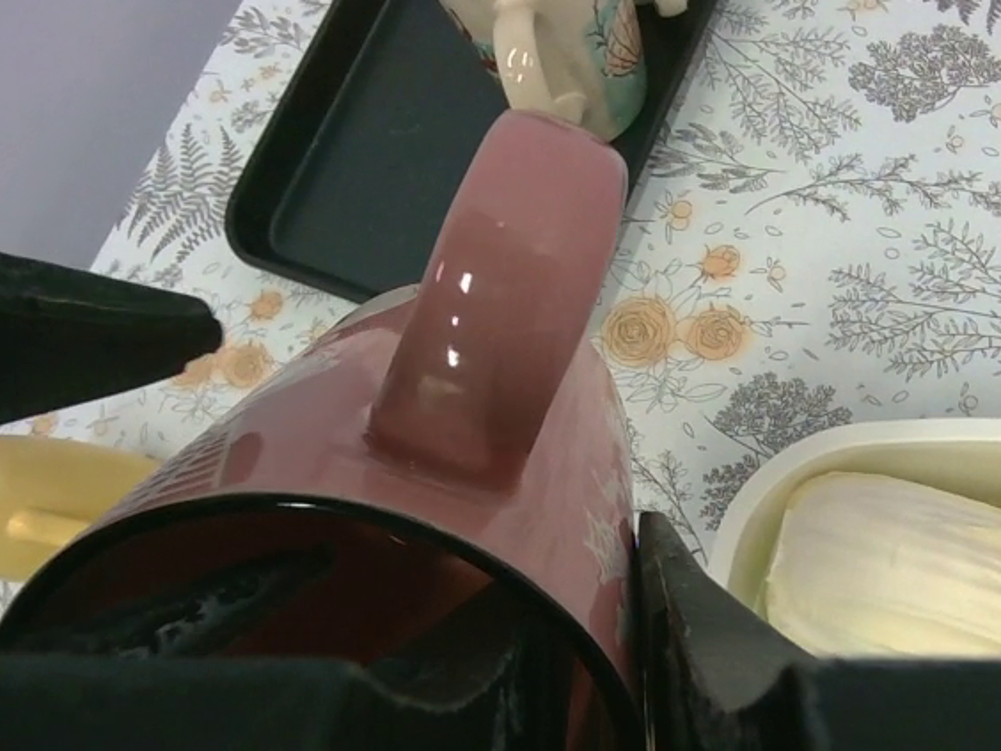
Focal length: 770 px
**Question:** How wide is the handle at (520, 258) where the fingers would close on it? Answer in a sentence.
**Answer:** The true width of the handle at (520, 258) is 18 mm.

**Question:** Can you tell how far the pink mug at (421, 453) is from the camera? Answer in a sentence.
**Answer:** In camera coordinates, the pink mug at (421, 453) has a depth of 89 mm.

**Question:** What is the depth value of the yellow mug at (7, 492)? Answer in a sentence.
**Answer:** The depth of the yellow mug at (7, 492) is 355 mm.

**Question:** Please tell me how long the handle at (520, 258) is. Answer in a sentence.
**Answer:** In the real world, the longest dimension of the handle at (520, 258) is about 44 mm.

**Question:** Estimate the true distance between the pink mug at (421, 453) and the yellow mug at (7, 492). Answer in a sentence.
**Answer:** The distance from the pink mug at (421, 453) to the yellow mug at (7, 492) is 372 mm.

